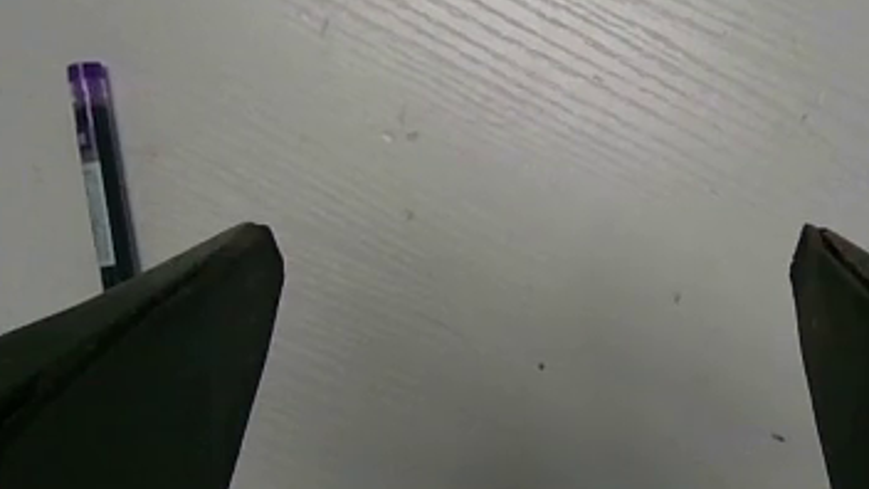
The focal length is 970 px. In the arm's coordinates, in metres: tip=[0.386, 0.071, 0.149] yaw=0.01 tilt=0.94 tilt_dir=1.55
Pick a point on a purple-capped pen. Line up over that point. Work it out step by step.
Purple-capped pen: at (97, 174)
Spot straight below the gripper: (535, 224)
Offset right in the picture ≈ -0.127 m
Offset up in the picture ≈ 0.013 m
Picture right, in the arm's axes = (cos(yaw), sin(yaw)) = (cos(0.01), sin(0.01)) = (1.000, 0.010)
Picture up, in the arm's axes = (-sin(yaw), cos(yaw)) = (-0.010, 1.000)
Move = offset right * picture right + offset up * picture up = -0.127 * (1.000, 0.010) + 0.013 * (-0.010, 1.000) = (-0.127, 0.012) m
Target = tip + move = (0.386, 0.071) + (-0.127, 0.012) = (0.259, 0.083) m
Distance to move = sqrt((-0.127)^2 + 0.012^2) = 0.128 m
Lined up already (within 0.02 m)? 0.128 >= 0.02, so no
